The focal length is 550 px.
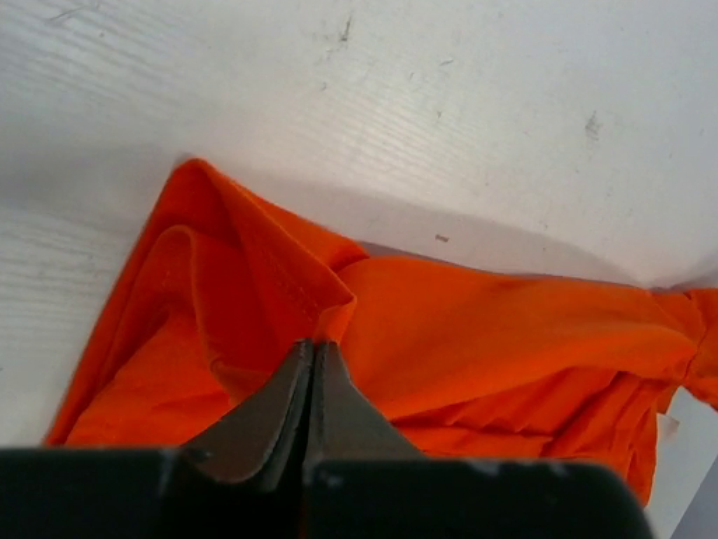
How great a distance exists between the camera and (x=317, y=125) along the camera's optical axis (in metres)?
0.241

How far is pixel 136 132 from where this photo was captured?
200mm

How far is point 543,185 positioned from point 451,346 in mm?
117

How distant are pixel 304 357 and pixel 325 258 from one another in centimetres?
13.5

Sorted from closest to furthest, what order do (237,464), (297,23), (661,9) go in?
1. (237,464)
2. (297,23)
3. (661,9)

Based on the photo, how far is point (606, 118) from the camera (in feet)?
1.173

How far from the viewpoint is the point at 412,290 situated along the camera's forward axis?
0.299 meters

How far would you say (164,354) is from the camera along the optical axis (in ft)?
0.719

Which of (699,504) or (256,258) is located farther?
(699,504)

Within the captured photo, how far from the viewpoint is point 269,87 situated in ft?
0.732

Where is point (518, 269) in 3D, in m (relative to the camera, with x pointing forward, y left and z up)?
(0.361, -0.103, 0.000)

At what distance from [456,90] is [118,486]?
0.275 m

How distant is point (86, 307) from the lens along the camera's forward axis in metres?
0.211

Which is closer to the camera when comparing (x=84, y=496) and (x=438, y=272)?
(x=84, y=496)

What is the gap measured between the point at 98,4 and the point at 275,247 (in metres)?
0.098

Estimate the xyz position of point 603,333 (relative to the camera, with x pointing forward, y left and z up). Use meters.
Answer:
(0.377, -0.166, -0.044)

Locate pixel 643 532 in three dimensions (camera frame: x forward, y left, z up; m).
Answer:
(0.031, -0.016, -0.015)

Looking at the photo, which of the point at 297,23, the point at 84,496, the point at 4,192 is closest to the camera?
the point at 84,496

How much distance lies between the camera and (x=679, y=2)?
35.6 cm

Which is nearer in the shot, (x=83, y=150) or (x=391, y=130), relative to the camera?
(x=83, y=150)

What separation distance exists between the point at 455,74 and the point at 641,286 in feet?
0.952

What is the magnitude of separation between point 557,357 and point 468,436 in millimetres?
81

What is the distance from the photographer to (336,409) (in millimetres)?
93
